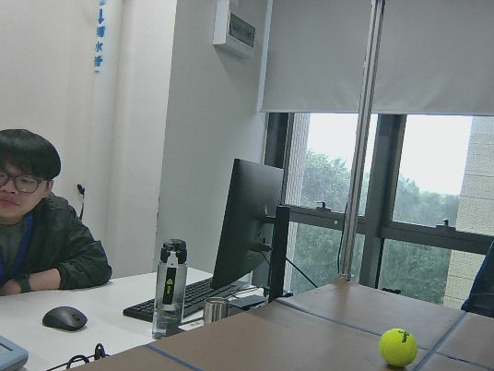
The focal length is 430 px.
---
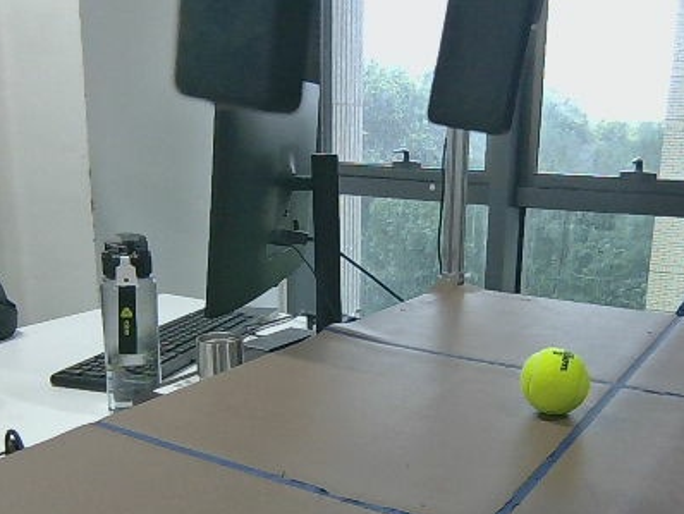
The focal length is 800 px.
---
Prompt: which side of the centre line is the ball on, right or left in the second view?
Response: right

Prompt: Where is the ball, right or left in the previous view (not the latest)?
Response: right

